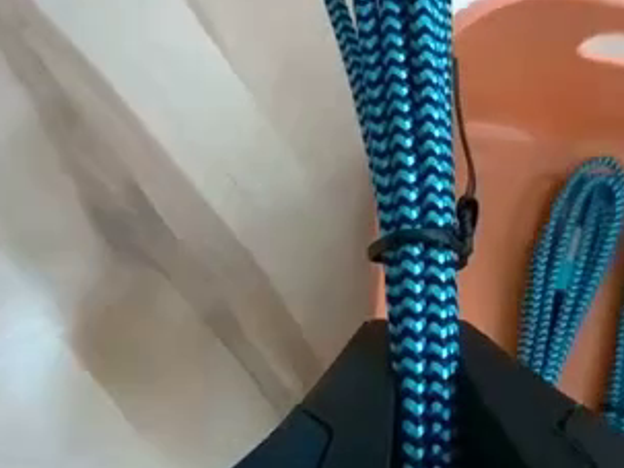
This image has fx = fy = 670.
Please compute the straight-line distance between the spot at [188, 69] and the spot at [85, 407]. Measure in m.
Estimated: 0.107 meters.

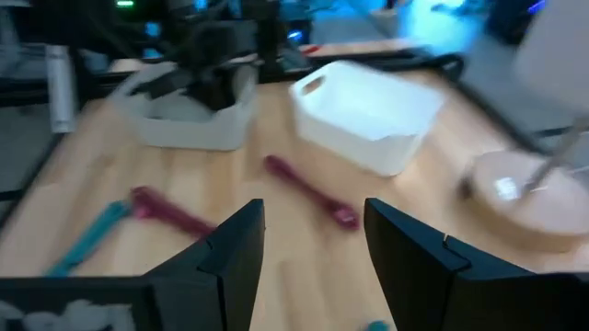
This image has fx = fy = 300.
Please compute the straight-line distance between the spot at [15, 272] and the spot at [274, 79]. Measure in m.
Estimated: 0.498 meters.

